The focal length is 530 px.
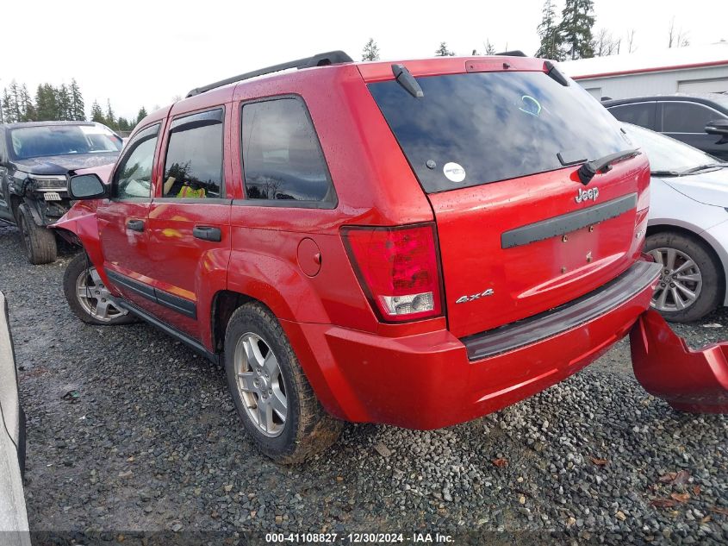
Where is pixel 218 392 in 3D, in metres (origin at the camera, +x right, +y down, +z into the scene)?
(-0.97, 0.79, 3.49)

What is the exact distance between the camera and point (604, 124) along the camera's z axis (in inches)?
106

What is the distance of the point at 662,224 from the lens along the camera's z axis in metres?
4.09

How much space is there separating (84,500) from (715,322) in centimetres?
449

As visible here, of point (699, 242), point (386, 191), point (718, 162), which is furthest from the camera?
point (718, 162)

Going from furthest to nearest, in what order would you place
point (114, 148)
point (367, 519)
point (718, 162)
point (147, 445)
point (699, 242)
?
point (114, 148)
point (718, 162)
point (699, 242)
point (147, 445)
point (367, 519)

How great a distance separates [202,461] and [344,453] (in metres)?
0.74

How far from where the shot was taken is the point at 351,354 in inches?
80.3

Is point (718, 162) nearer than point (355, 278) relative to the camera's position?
No

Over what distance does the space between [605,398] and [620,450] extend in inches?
20.0

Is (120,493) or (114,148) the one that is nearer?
(120,493)

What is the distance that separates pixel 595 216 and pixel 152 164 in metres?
2.69

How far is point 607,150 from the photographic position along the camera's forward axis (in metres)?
2.53

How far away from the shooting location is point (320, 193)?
6.93 ft

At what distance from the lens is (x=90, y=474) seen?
2688 millimetres

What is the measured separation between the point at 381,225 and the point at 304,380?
845 millimetres

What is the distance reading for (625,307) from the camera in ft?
8.05

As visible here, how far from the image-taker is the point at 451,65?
2.25 metres

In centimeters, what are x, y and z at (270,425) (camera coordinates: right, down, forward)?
(-47, 77, 266)

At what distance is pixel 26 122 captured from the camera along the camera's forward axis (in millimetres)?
8992

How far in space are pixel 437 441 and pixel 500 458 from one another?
0.34 meters

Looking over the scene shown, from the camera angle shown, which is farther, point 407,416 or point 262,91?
point 262,91

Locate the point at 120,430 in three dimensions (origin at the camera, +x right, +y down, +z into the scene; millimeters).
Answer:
(-1430, 925, 3090)
